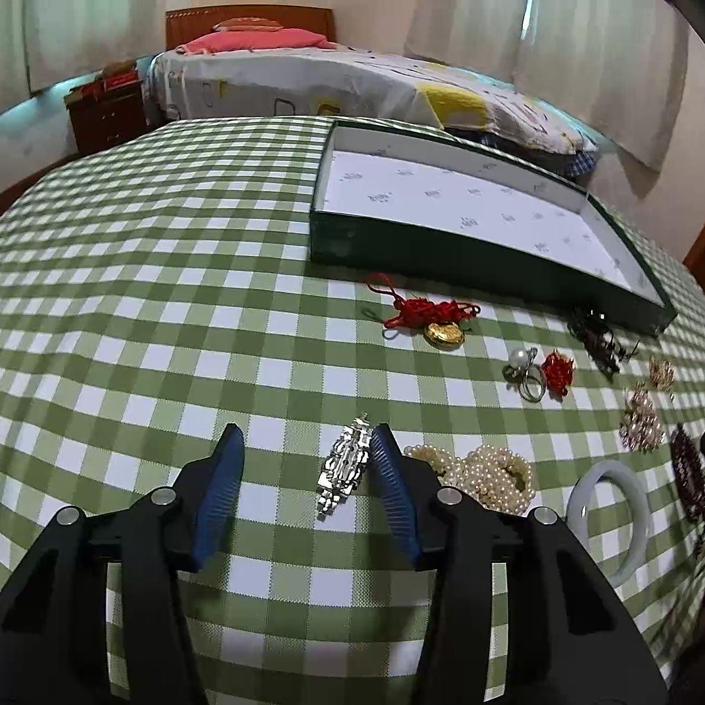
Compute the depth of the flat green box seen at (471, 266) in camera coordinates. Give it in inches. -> 6.9
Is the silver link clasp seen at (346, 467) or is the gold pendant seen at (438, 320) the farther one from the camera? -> gold pendant
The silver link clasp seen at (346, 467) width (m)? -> 0.016
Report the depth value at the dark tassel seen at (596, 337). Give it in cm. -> 16.1
